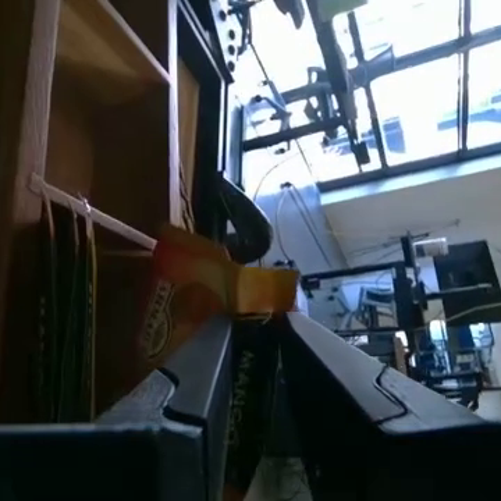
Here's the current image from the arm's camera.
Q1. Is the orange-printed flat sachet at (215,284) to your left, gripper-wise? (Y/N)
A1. Y

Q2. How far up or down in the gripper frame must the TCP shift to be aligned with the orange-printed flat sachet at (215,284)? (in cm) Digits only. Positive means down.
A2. -1.1

